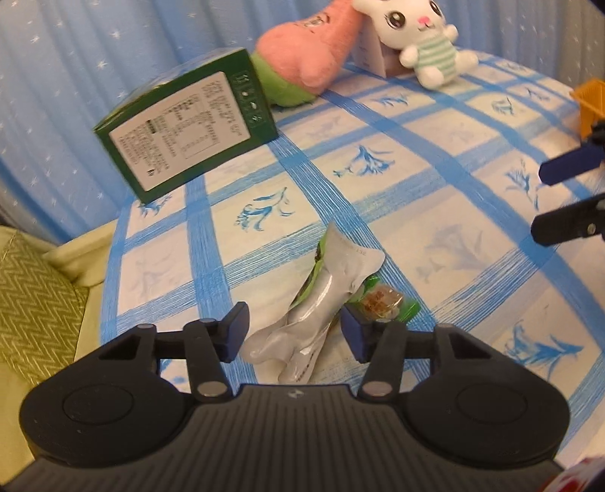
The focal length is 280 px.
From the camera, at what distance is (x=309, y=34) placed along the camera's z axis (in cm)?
34.0

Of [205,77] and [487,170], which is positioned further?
[205,77]

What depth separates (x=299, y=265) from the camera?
207 millimetres

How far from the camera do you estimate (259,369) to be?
160mm

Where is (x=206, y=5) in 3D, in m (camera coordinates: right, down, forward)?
(-0.198, -0.522, 0.446)

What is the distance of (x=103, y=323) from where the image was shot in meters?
0.217

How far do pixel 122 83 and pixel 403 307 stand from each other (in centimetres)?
73.6

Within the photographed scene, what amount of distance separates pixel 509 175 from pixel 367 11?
0.308 metres

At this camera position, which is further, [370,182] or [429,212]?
[370,182]

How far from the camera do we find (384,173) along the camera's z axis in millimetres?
247

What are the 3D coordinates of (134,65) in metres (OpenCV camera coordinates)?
(-0.378, -0.407, 0.491)

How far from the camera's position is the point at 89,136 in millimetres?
617

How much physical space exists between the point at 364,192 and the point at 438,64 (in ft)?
0.869

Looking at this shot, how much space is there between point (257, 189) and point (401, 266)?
0.163 m

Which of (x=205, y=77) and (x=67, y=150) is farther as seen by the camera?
(x=67, y=150)

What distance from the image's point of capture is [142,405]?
0.049 metres

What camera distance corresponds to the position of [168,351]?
3.43 inches

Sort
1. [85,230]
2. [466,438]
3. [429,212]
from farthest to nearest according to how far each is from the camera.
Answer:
[85,230], [429,212], [466,438]

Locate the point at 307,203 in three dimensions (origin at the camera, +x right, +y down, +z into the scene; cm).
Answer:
(1.1, -3.2, 24.7)

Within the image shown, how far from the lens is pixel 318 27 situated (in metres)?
0.347

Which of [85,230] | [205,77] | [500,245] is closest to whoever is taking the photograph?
[500,245]

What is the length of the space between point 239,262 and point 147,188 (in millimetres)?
190

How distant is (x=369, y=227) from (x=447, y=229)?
61 mm
